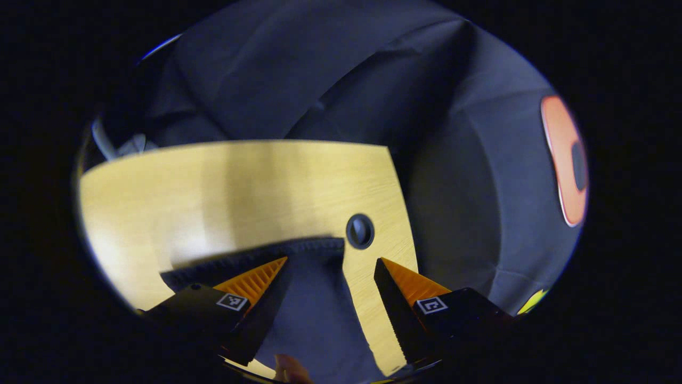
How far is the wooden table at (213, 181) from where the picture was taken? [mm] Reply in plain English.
The wooden table at (213, 181) appears at a camera distance of 149 mm.
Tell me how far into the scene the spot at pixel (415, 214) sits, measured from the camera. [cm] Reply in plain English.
The distance from the camera to the spot at pixel (415, 214) is 39.9 cm.
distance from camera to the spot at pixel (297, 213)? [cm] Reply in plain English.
The z-distance from the camera to the spot at pixel (297, 213) is 21.1 cm.
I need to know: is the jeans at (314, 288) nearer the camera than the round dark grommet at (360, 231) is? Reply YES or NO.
YES
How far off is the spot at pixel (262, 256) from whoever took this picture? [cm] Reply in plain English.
The spot at pixel (262, 256) appears at a camera distance of 15.9 cm.
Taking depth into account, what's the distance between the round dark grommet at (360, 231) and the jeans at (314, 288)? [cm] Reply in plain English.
From the round dark grommet at (360, 231) to the jeans at (314, 288) it is 12.9 cm.
